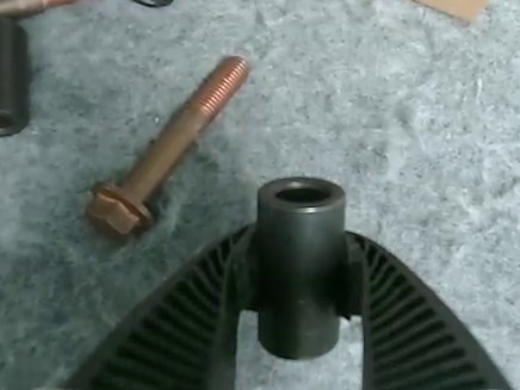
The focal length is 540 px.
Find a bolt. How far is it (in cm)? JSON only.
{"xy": [119, 215], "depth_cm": 15.0}
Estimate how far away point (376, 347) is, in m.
0.091
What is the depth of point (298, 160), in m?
0.184
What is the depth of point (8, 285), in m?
0.148
